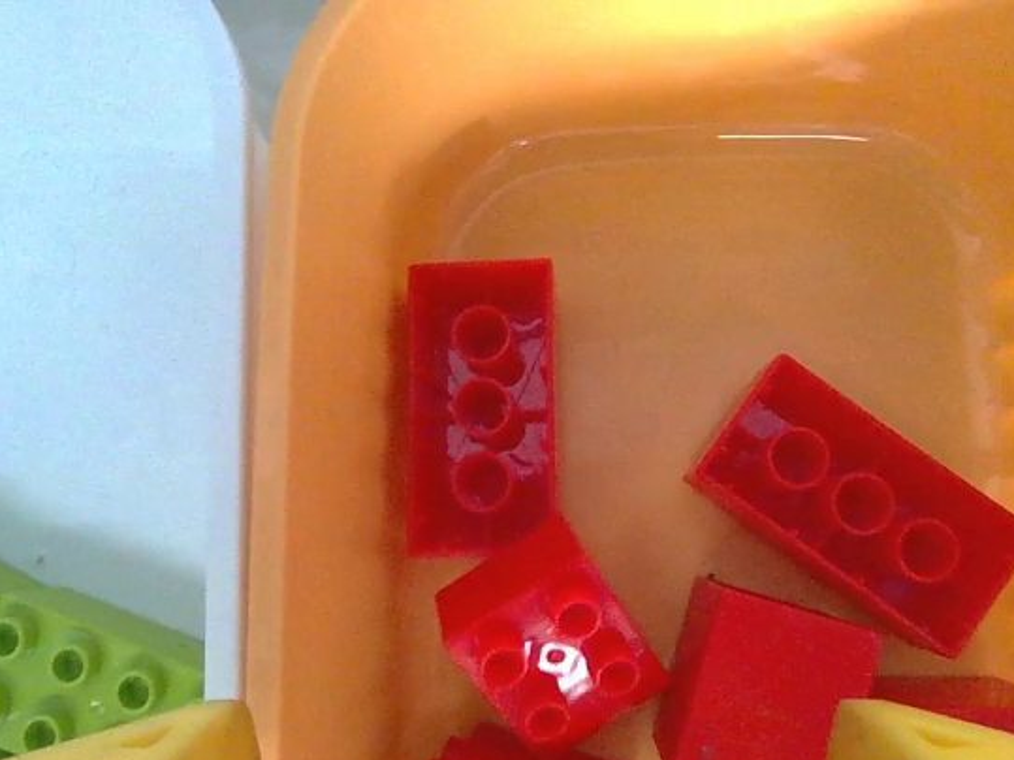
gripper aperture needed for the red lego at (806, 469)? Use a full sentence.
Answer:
Edge to edge, the red lego at (806, 469) spans 0.033 m.
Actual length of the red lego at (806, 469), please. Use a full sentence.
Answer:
A ruler laid along the red lego at (806, 469) would read about 0.063 m.
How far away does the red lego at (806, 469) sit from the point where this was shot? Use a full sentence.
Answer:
The red lego at (806, 469) appears at a camera distance of 0.152 m.
